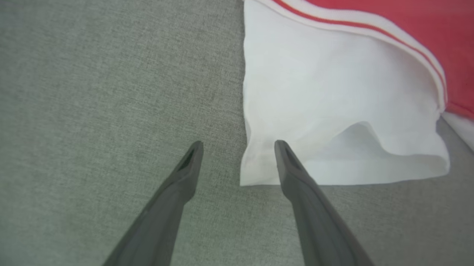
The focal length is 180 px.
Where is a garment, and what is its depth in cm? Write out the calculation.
Position in the image: (344, 96)
Opposite edges: (345, 32), (345, 184)
Apparent size = 184 - 32 = 152 px
True size ≈ 10.8 cm
Distance = focal length * true size / apparent size = 180 * 10.8 / 152 = 12.8 cm
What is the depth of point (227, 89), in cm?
11.7
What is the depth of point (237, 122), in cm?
11.7
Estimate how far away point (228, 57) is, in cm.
11.9
